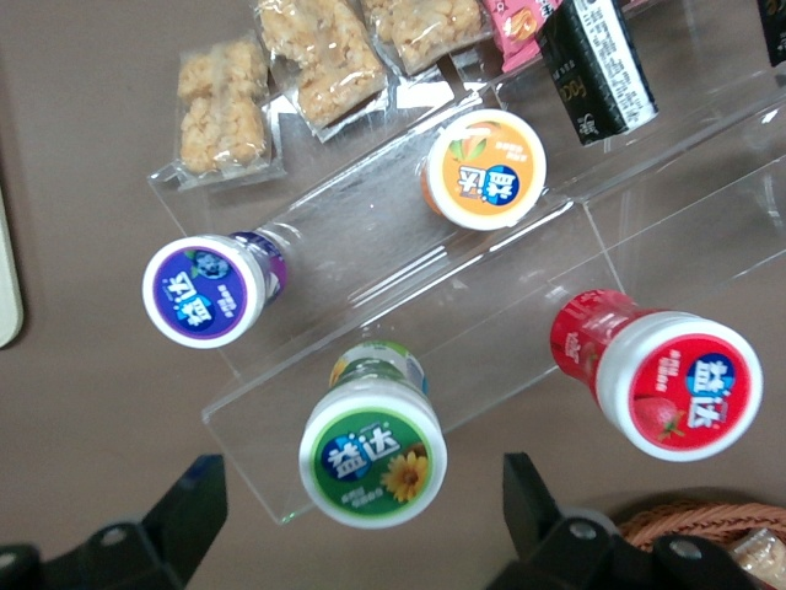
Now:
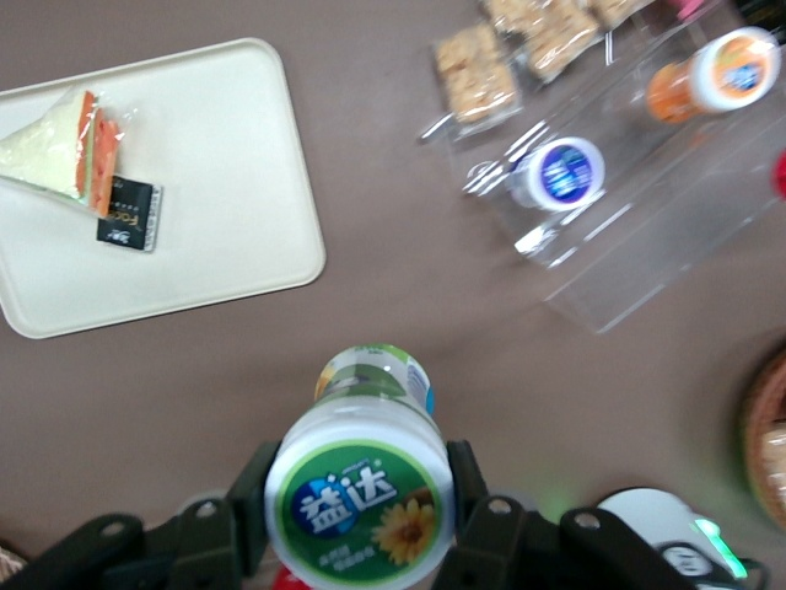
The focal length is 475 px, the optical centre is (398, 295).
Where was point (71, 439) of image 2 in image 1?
out of view
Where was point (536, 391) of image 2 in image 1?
[297, 529]
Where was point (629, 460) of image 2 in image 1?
out of view
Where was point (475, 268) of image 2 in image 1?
[227, 362]
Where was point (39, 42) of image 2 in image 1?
out of view
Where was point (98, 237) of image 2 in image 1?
out of view
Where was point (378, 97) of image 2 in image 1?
[111, 118]
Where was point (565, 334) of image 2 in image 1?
hidden
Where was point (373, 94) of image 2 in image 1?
[105, 112]
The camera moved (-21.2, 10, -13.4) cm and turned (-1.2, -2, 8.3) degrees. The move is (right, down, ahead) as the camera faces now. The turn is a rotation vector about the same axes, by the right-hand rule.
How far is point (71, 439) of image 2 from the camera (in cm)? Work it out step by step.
Same point in image 1: out of view, so can't triangulate
Depth by eye ≈ 58.0 cm
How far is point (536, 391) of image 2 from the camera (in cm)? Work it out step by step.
Same point in image 1: (297, 529)
Lens distortion: small
Without the rotation = (297, 529) rotated by (1.2, 2, -8.3) degrees = (349, 526)
Disparity in x = 349 - 536 = -187 px
Pixels from centre = 349 - 398 = -49 px
Depth = (focal length · move right - pixels from centre · move ahead) / disparity = (475 · (-21.2) - (-49) · (-13.4)) / (-187) = (-10070 - 656.6) / (-187) = -10726.6 / (-187) = 57.4 cm
